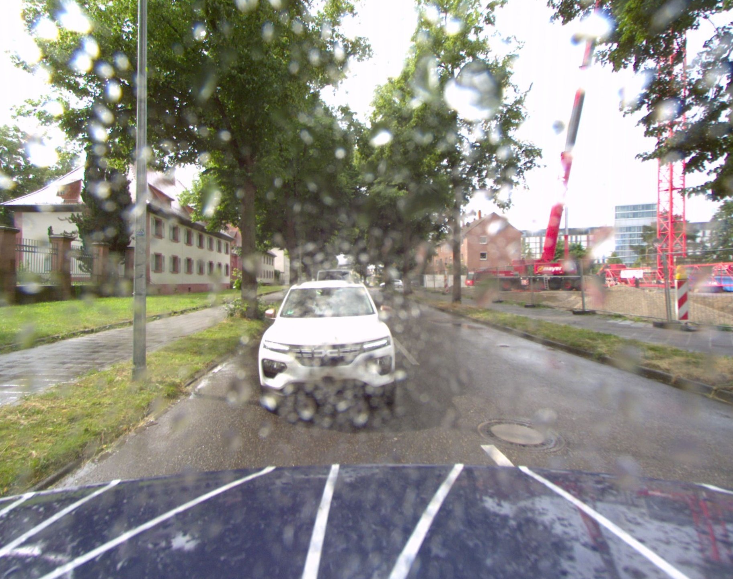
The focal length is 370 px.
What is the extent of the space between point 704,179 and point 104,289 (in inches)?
1081

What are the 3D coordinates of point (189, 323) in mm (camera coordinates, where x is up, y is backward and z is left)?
(-1172, -12132, 6162)

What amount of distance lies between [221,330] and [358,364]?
25.0 feet

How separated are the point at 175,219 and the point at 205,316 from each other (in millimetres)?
22190

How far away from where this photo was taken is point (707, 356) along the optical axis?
288 inches

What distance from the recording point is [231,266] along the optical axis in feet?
164

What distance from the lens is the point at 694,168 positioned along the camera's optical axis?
624 cm

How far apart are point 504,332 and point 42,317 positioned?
14.7 m

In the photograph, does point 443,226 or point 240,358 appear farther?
point 443,226

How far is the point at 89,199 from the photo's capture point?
22659 mm

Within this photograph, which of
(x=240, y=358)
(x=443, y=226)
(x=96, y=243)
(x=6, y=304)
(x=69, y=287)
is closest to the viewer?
(x=240, y=358)

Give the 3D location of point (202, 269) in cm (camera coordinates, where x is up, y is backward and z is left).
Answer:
(218, -3943, 1855)

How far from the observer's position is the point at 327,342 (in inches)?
160

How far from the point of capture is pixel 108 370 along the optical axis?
19.6 ft

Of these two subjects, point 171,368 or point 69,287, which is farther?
point 69,287

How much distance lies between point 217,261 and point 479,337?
1569 inches

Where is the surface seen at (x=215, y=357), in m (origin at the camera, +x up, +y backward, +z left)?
(-1.39, -7.30, 3.14)

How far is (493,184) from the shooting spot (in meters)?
18.8

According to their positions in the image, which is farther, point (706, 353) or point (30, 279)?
point (30, 279)

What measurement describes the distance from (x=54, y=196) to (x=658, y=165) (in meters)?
36.8

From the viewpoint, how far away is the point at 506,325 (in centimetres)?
1172

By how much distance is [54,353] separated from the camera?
712cm

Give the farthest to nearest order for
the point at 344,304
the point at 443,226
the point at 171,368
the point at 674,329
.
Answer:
the point at 443,226 → the point at 674,329 → the point at 171,368 → the point at 344,304
